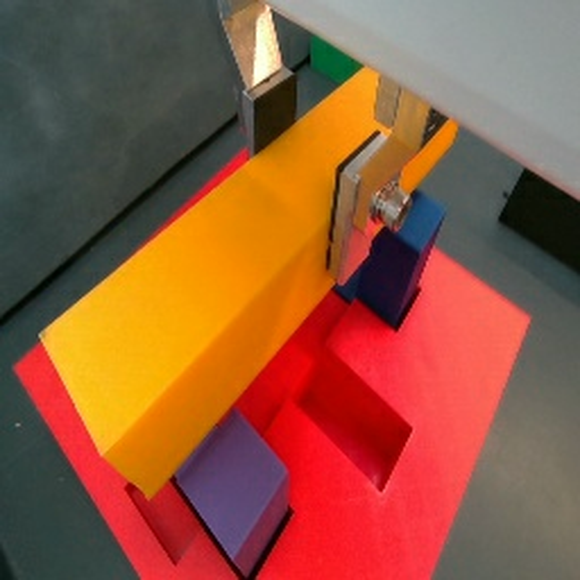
1. How far from the camera would you say pixel (399, 193) is? A rough figure will do.
about 4 inches
2. Compute the depth of pixel (152, 504) in camera coordinates. A rough figure will do.
about 7 inches
3. Which is farther out, pixel (551, 211) or pixel (519, 415)?
pixel (551, 211)
